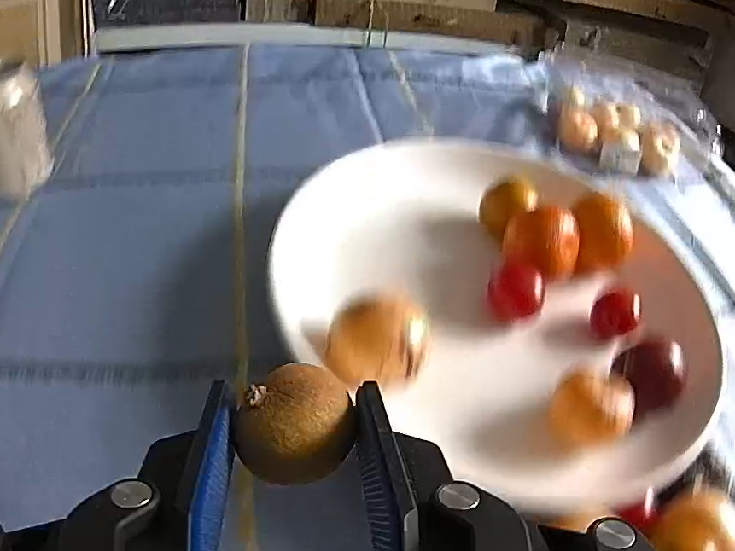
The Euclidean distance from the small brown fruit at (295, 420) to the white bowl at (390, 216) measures 9.0 inches.
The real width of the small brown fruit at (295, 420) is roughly 1.1 inches.
